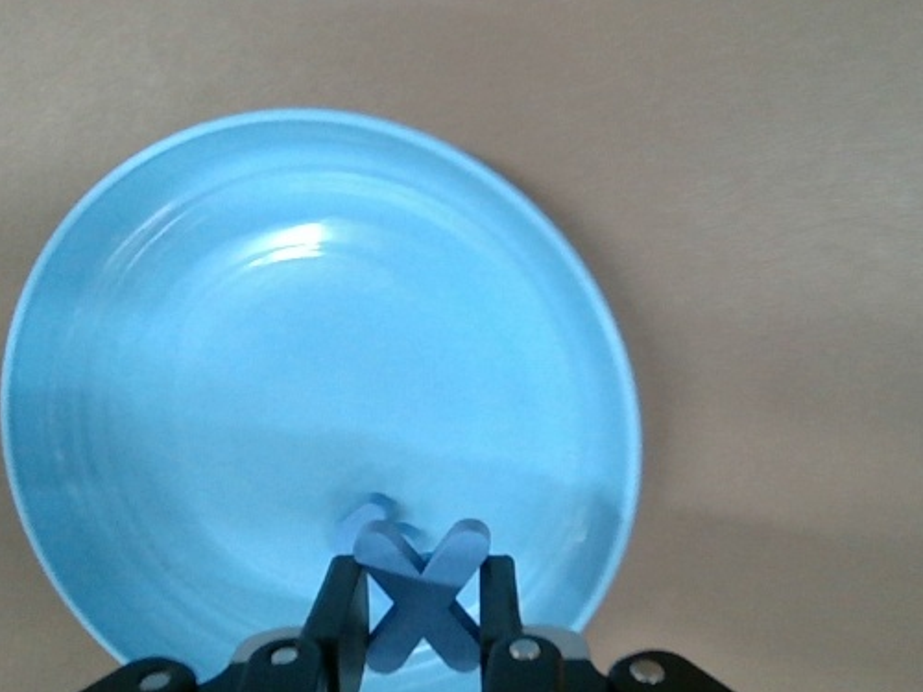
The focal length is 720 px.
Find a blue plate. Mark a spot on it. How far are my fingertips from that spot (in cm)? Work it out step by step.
Where the fingertips would meet: pixel (422, 591), depth ≈ 16.4 cm
Blue plate: pixel (303, 314), depth ≈ 22.9 cm
Ahead = object depth − fingertip depth = 22.9 − 16.4 = 6.5 cm
Right of the fingertips ≈ -4.2 cm
Down from the fingertips ≈ -6.5 cm
Distance = √(ahead² + right² + down²) = √(6.5² + (-4.2)² + (-6.5)²) = 10.1 cm
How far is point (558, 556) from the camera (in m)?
0.221
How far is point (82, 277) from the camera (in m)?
0.222
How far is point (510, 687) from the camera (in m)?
0.106
